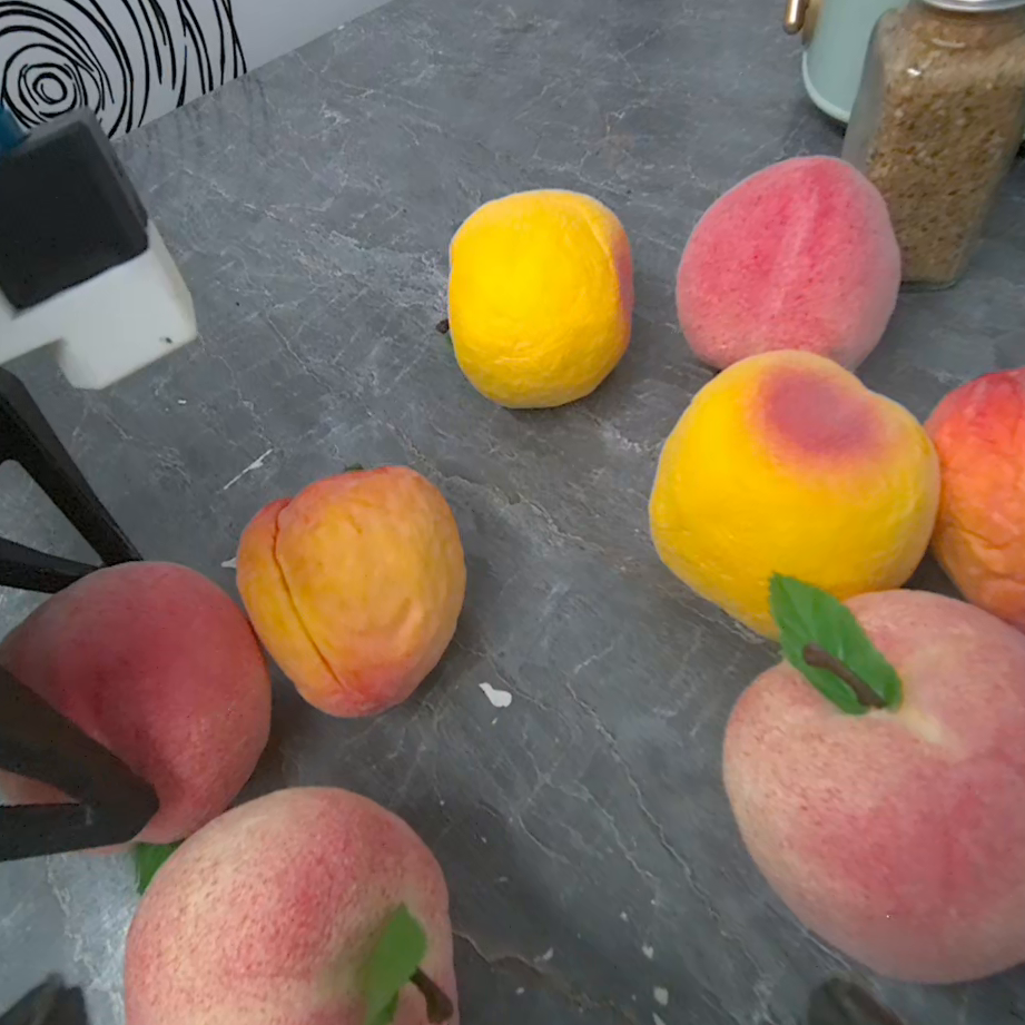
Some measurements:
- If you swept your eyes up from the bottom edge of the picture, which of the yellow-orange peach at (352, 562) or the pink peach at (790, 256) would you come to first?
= the yellow-orange peach
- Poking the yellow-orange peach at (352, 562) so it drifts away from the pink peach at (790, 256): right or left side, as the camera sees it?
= right
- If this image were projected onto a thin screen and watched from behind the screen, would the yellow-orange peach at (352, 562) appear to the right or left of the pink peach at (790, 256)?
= right
